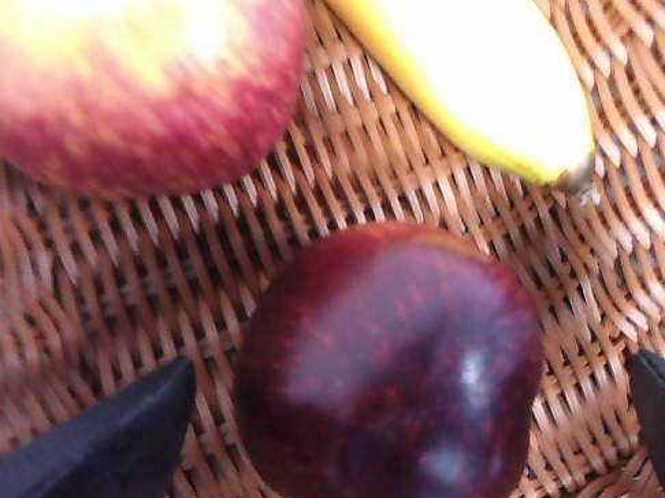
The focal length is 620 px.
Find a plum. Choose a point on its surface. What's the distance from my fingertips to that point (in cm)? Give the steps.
Where the fingertips would meet: pixel (420, 370), depth ≈ 12.3 cm
Plum: pixel (387, 379), depth ≈ 10.6 cm
Ahead = object depth - fingertip depth = 10.6 - 12.3 = -1.7 cm
Right of the fingertips ≈ -0.6 cm
Down from the fingertips ≈ -0.3 cm
Total distance = √(ahead² + right² + down²) = √((-1.7)² + (-0.6)² + (-0.3)²) = 1.8 cm
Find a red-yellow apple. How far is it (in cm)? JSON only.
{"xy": [132, 34], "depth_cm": 10.3}
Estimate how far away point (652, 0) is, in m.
0.142
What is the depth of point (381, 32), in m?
0.145
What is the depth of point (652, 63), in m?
0.145
